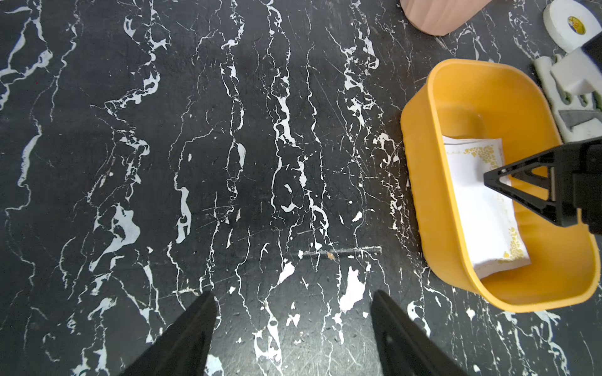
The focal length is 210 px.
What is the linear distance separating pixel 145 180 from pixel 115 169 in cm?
3.0

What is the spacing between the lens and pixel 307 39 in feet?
0.93

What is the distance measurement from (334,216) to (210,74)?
211 millimetres

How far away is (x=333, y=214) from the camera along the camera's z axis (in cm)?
23.4

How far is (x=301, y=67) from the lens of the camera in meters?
0.27

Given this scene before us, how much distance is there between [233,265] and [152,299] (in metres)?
0.07

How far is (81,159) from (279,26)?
10.51 inches

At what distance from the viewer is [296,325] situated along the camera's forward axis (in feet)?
0.67

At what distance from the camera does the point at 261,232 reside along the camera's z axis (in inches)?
8.51

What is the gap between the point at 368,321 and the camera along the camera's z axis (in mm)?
216

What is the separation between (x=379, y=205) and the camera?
24.7 centimetres

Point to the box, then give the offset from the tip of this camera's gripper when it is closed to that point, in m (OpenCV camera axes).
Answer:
(420,136), offset (0.135, -0.098, 0.130)

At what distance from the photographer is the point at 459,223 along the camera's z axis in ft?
0.60

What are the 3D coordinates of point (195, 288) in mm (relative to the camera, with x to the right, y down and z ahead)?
(-92, 91, 196)

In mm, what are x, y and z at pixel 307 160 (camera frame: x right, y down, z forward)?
(14, -25, 243)

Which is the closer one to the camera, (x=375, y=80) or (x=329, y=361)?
(x=329, y=361)

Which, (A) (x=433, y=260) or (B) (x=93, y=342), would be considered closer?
(B) (x=93, y=342)
